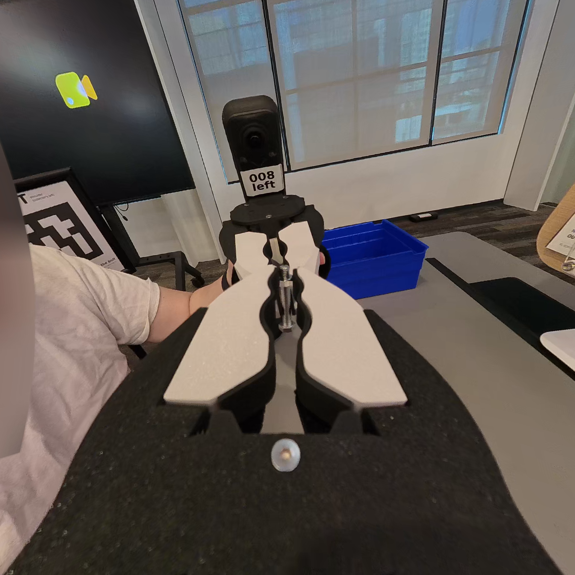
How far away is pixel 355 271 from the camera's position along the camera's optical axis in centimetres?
49.5

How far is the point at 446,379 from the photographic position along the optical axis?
349 millimetres

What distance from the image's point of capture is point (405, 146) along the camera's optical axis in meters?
2.680

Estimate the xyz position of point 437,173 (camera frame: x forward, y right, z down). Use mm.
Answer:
(2746, 1706, -1301)

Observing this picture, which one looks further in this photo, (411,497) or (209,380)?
(209,380)

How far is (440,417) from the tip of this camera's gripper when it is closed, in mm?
101

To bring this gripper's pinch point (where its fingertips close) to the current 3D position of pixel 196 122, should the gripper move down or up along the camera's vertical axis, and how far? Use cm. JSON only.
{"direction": "up", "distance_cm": 163.8}

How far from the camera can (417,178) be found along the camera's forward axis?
2.767 m

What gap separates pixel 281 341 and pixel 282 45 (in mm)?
2923

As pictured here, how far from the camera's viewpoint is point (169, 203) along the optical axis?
2474 mm

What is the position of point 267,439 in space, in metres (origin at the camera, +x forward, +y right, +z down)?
(0.051, -0.004, 0.032)

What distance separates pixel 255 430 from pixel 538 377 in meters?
0.391

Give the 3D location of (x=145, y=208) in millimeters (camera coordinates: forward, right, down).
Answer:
(2802, -1651, -913)

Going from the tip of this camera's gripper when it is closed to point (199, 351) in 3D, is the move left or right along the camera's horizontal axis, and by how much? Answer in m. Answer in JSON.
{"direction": "left", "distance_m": 0.027}

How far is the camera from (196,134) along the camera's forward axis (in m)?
2.453

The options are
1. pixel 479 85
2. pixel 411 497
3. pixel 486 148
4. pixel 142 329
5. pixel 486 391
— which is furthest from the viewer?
pixel 486 148

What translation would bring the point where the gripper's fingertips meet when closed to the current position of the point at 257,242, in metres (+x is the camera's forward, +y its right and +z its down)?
(0.051, -0.024, -0.026)

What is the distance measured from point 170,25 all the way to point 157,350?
10.378ft

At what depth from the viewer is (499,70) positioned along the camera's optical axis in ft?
7.742

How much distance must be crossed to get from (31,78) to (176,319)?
5.586ft

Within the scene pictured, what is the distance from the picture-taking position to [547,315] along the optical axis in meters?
0.414

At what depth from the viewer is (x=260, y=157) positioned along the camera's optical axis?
0.214 m

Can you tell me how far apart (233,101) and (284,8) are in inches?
117.56

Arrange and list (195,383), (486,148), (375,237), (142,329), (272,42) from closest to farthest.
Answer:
(195,383) → (142,329) → (375,237) → (272,42) → (486,148)

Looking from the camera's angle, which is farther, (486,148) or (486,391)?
(486,148)

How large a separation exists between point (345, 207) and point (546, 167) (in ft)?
6.409
